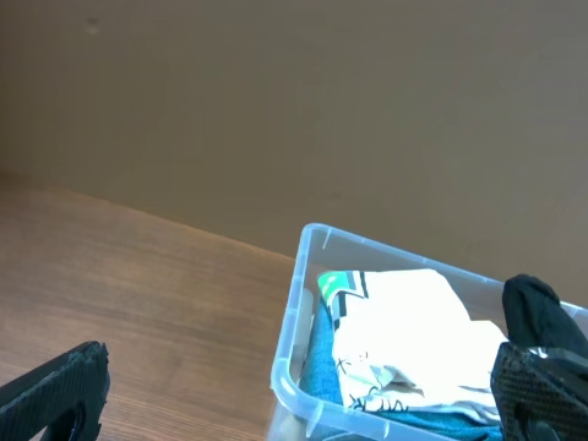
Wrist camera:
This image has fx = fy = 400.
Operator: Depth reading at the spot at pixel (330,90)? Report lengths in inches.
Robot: roughly 22.2 in
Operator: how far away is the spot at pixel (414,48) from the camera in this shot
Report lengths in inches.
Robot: roughly 20.9 in
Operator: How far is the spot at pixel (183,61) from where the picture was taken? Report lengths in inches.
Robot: roughly 22.3 in
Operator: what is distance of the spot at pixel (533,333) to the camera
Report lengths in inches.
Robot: roughly 15.8 in
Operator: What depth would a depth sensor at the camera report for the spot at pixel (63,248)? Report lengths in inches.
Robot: roughly 20.7 in
